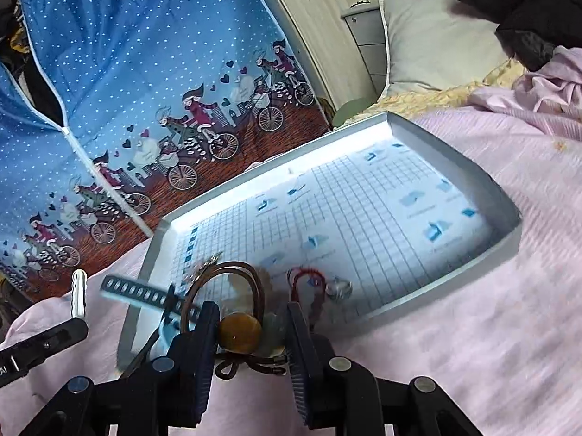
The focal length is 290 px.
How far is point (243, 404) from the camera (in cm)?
18.4
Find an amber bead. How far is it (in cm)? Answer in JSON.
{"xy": [240, 333], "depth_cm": 11.2}
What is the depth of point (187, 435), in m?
0.182
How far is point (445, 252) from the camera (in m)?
0.178
